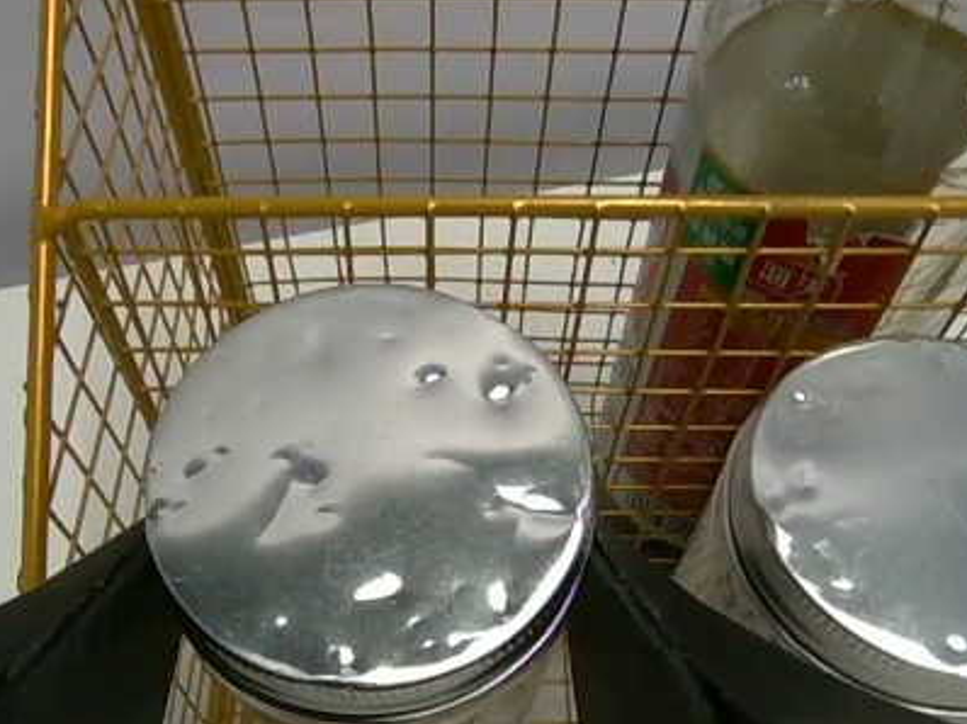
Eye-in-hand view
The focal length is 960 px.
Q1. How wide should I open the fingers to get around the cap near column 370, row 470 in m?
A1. roughly 0.052 meters

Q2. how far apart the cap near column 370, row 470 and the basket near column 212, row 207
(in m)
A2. roughly 0.065 meters

